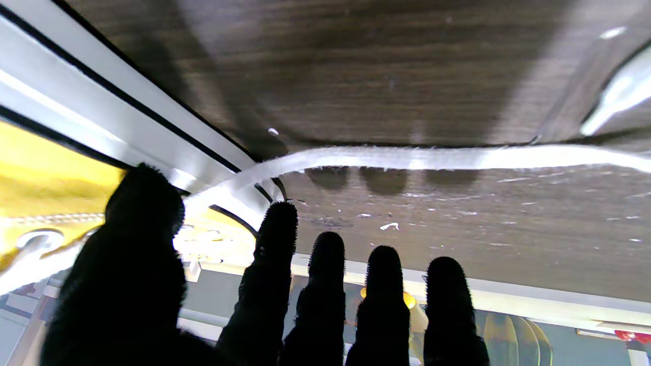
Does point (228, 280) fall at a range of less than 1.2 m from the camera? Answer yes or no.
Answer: yes
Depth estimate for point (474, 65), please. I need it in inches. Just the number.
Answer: 2.8
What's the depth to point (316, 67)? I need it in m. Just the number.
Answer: 0.081
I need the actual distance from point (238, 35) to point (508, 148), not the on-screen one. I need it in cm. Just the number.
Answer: 9.8
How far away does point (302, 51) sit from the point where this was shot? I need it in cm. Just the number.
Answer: 7.6
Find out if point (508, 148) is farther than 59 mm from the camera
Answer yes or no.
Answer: yes
